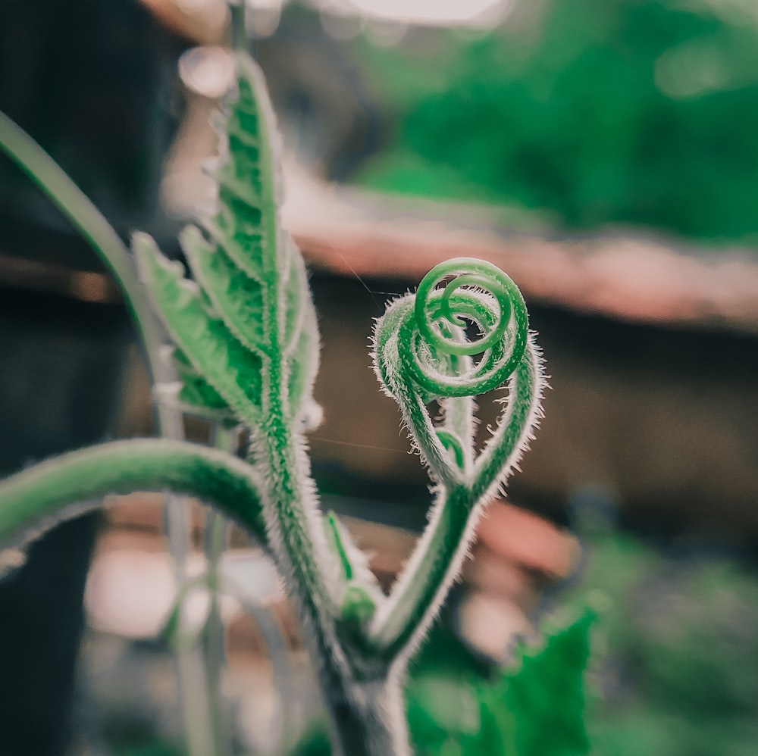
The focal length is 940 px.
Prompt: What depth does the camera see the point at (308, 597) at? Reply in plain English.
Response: Looking through the camera, the point at (308, 597) is about 8.2 centimetres away.

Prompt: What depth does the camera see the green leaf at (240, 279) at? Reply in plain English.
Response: Looking through the camera, the green leaf at (240, 279) is about 8.6 centimetres away.

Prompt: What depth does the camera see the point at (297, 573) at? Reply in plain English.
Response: Looking through the camera, the point at (297, 573) is about 8.2 centimetres away.

